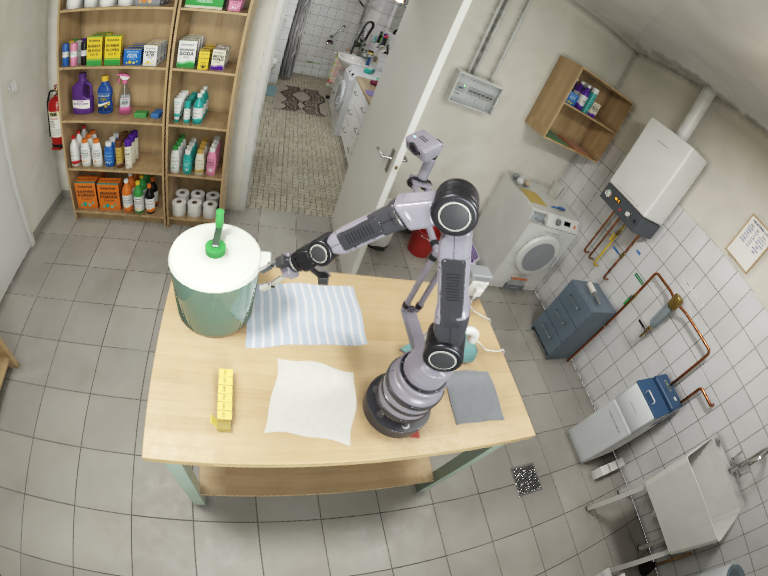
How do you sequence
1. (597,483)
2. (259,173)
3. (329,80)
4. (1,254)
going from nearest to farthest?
(1,254), (597,483), (259,173), (329,80)

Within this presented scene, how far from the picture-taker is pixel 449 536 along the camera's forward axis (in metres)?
1.609

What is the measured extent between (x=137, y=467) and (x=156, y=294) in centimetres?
109.0

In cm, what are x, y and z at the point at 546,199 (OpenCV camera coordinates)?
(141.7, -77.2, 293.9)

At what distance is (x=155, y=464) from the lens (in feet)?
4.519

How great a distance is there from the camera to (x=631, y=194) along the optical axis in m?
2.145

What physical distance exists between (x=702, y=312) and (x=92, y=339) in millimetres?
3809

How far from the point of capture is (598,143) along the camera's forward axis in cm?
266.9

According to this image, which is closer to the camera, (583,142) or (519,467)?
(519,467)

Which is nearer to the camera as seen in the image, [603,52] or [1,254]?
[1,254]

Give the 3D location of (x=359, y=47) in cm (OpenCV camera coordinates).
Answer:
(-38.4, -376.5, 491.7)

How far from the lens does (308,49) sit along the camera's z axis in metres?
5.779

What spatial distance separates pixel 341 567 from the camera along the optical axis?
1356 mm

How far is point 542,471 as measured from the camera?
205.1 cm

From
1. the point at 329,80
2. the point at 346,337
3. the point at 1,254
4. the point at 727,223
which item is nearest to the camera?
the point at 346,337

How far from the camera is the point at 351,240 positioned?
69.0 cm

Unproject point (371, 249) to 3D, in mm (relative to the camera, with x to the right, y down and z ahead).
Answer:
(-103, -316, 3014)

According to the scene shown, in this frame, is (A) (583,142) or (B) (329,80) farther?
(B) (329,80)

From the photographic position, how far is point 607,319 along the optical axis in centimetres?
254.7

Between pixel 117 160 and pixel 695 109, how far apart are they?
393.6 cm

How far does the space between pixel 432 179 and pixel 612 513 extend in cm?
298.2

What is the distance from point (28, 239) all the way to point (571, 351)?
4.363 m

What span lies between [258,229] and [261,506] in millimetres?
1995
